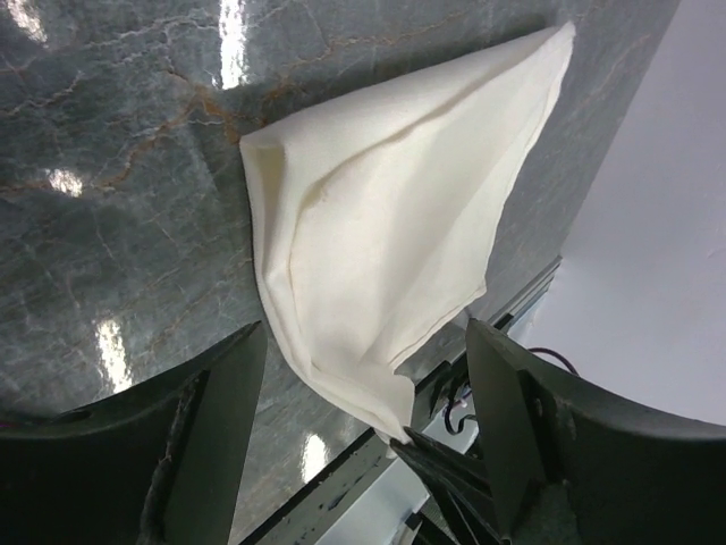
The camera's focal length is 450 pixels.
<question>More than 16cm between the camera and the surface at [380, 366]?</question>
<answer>Yep.</answer>
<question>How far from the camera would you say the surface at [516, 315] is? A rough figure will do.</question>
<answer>70cm.</answer>
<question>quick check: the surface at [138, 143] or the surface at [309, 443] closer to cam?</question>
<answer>The surface at [138, 143].</answer>
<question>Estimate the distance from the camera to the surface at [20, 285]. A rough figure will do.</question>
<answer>12cm.</answer>
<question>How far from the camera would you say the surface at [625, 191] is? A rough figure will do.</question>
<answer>67cm.</answer>
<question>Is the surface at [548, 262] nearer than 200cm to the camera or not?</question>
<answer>Yep.</answer>
